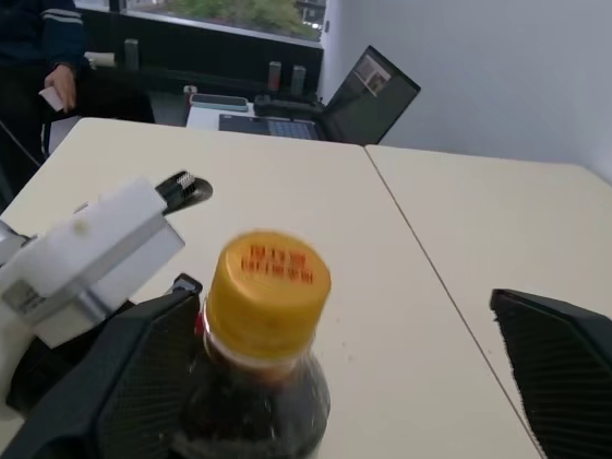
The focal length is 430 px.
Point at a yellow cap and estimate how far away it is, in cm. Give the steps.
Location: (270, 286)
Edge pixels: (244, 354), (288, 235)
Size in pixels = √((288 - 244)² + (354 - 235)²) = 127 px
Actual size ≈ 3.0 cm
Depth = focal length × actual size / size in pixels = 430 × 3.0 / 127 = 10.2 cm
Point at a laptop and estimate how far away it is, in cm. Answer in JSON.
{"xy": [376, 92], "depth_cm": 94.6}
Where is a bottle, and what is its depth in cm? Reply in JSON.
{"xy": [246, 443], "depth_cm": 12.0}
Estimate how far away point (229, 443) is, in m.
0.12
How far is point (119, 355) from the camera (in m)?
0.07
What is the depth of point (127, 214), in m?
0.11
